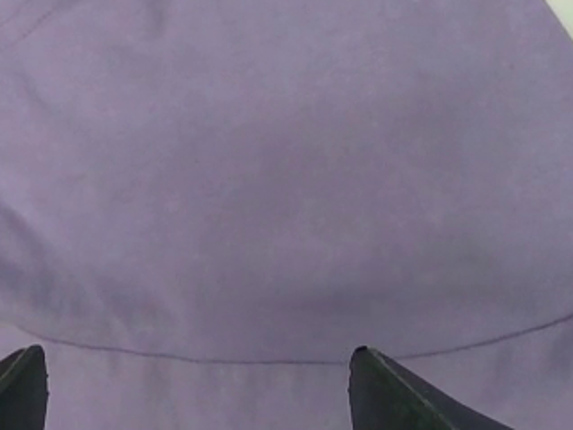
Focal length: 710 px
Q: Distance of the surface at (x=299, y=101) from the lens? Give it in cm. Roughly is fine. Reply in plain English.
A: 21 cm.
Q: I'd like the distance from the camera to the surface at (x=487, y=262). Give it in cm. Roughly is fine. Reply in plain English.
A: Roughly 20 cm.
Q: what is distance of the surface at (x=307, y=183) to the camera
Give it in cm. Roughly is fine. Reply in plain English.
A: About 21 cm from the camera.
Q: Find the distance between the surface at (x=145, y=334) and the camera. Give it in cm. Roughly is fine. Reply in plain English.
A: Roughly 22 cm from the viewpoint.
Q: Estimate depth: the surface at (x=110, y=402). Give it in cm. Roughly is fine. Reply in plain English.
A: The camera is 22 cm from the surface at (x=110, y=402).
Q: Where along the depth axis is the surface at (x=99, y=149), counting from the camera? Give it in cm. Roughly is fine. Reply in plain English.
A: The surface at (x=99, y=149) sits about 21 cm away.
